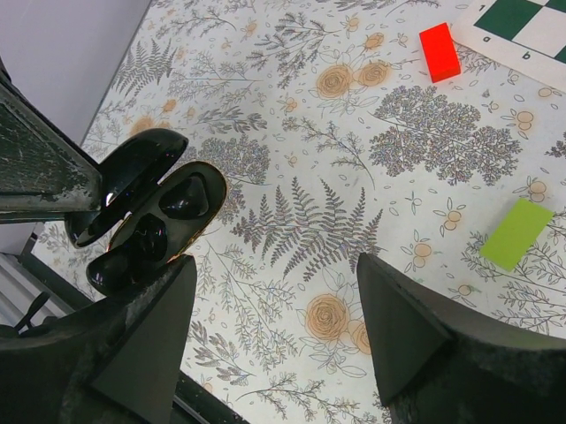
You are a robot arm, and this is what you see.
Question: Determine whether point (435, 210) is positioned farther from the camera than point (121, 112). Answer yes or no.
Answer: no

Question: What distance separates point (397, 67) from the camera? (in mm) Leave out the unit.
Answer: 370

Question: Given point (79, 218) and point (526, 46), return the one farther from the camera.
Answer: point (526, 46)

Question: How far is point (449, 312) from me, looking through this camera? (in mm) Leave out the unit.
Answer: 88

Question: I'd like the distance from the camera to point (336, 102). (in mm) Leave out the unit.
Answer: 390

